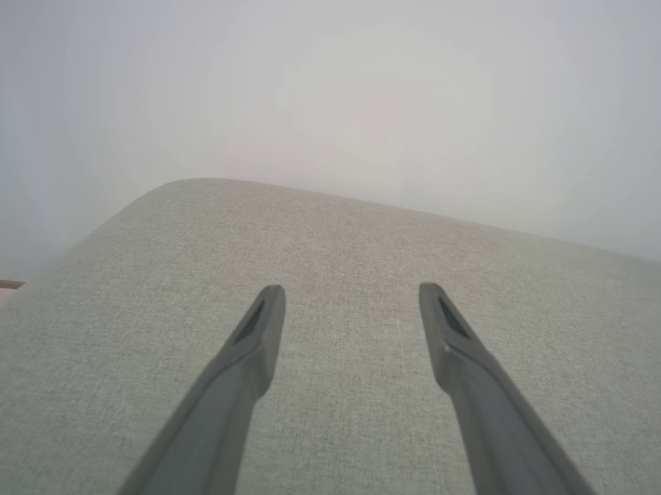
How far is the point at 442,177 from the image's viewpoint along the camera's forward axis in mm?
601

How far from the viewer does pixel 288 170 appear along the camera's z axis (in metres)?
0.62

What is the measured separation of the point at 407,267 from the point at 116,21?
1.877ft

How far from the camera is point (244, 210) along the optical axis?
411 millimetres

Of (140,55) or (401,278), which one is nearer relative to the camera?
(401,278)

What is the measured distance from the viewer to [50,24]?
0.51 meters

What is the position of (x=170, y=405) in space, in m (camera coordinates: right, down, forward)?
(-0.096, 0.096, 0.210)

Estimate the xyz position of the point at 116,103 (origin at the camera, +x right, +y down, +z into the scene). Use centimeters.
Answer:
(-36.3, -24.5, 57.8)

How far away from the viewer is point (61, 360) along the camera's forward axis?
22.8cm

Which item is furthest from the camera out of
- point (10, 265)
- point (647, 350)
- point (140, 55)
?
point (10, 265)

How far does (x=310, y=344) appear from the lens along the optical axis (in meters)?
0.25

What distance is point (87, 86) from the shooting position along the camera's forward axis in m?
0.57

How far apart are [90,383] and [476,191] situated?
60.9 cm

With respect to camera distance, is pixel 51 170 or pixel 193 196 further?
pixel 51 170

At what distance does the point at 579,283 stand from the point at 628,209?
0.44 m

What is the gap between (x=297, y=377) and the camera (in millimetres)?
231

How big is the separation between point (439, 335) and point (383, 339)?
188 mm

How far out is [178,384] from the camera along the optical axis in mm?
221

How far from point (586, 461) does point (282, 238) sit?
305 mm

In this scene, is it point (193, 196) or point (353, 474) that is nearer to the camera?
point (353, 474)

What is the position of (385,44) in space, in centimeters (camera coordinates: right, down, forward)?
(8.4, -31.2, 49.6)

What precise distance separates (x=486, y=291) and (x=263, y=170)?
44.8cm

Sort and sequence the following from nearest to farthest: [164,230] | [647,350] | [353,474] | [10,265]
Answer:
[353,474] → [647,350] → [164,230] → [10,265]
